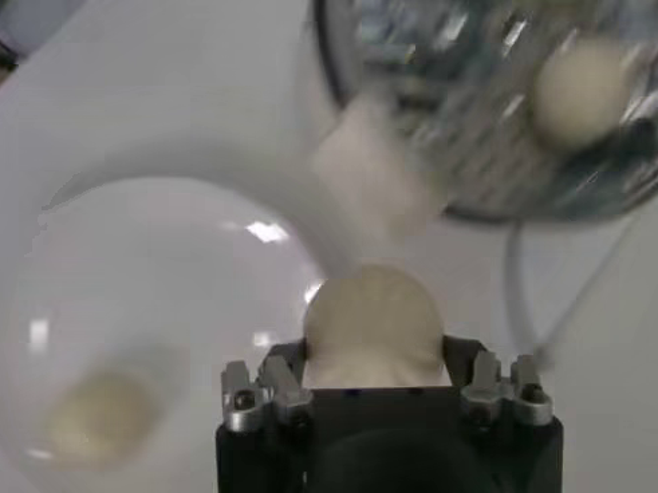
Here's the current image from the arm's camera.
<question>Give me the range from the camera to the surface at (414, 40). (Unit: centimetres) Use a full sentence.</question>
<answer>From the viewpoint of this photo, the surface at (414, 40) is 31.3 cm away.</answer>
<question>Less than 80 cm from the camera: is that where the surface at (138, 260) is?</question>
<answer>Yes.</answer>
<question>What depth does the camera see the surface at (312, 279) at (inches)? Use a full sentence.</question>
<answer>In camera coordinates, the surface at (312, 279) has a depth of 17.4 in.</answer>
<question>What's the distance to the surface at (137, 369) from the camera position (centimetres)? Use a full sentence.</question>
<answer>From the viewpoint of this photo, the surface at (137, 369) is 43.1 cm away.</answer>
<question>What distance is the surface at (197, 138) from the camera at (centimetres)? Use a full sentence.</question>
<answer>Measured from the camera, the surface at (197, 138) is 43.1 cm away.</answer>
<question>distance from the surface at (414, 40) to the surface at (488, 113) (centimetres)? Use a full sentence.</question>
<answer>The actual distance between the surface at (414, 40) and the surface at (488, 113) is close to 7.7 cm.</answer>
